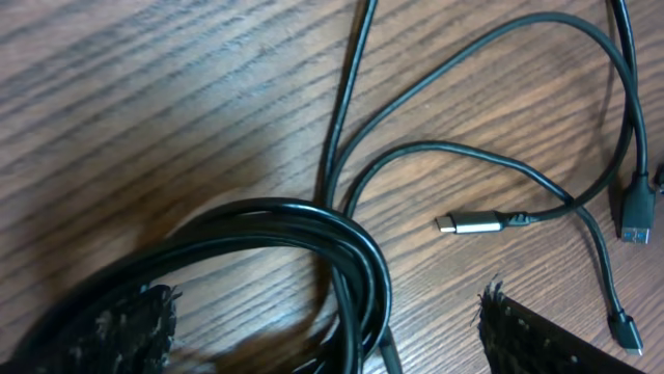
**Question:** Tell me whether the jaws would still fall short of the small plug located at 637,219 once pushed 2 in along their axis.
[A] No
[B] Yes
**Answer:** [B] Yes

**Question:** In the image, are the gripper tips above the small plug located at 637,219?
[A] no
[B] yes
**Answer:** [A] no

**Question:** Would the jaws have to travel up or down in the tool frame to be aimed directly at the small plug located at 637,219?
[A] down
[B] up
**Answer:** [A] down

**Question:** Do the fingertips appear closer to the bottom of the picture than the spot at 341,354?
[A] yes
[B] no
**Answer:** [B] no

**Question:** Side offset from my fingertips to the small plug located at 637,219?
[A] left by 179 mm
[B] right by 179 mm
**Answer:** [B] right by 179 mm

